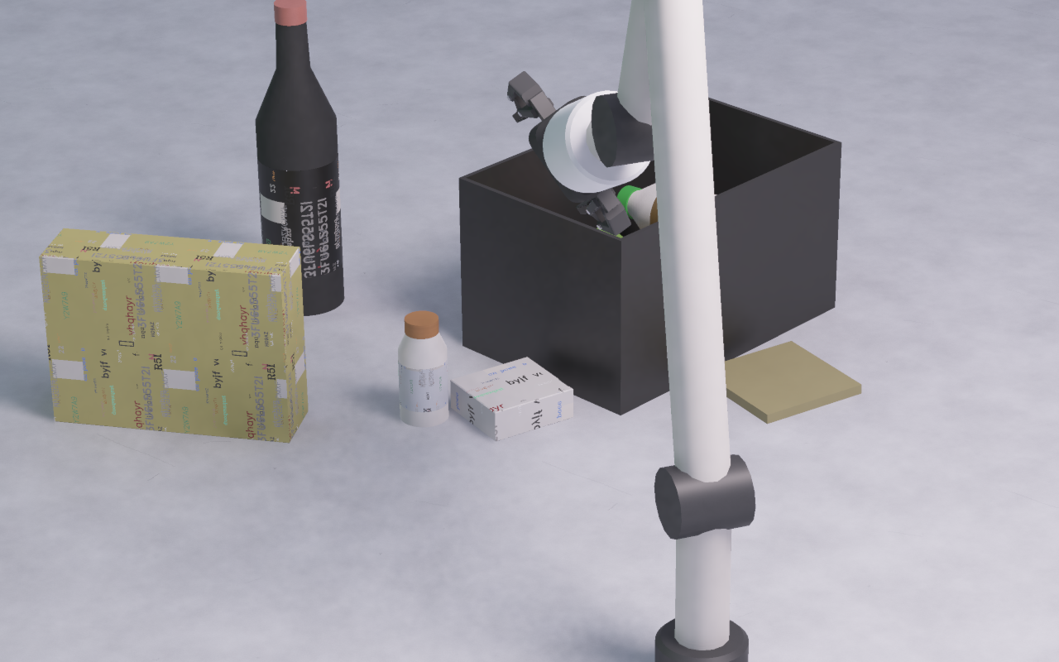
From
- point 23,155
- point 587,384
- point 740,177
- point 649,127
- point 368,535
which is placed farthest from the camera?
point 23,155

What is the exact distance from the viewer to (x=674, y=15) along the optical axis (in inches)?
78.73

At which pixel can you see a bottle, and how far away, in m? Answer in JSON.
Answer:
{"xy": [300, 165], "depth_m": 2.675}

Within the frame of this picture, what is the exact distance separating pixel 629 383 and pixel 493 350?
0.16 m

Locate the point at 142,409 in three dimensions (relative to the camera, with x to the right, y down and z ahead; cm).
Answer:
(-33.9, 6.9, 253.4)

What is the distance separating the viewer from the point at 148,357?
2509 mm

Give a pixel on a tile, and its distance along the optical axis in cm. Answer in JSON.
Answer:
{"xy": [785, 382], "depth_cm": 259.1}

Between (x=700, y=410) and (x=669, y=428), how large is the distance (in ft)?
1.51

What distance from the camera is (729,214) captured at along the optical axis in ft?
8.47

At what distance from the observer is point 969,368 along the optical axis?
263.2 cm

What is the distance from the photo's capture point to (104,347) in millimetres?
2514

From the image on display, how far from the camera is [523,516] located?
2.40 m

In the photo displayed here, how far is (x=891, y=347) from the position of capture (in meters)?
2.67

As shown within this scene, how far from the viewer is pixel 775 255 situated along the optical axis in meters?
2.65

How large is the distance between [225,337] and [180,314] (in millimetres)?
43

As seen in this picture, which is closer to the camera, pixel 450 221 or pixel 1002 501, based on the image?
pixel 1002 501

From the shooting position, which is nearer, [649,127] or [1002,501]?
[649,127]

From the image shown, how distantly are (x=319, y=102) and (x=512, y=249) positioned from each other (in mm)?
241

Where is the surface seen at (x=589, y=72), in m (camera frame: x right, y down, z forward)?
(0.069, -0.296, 3.304)
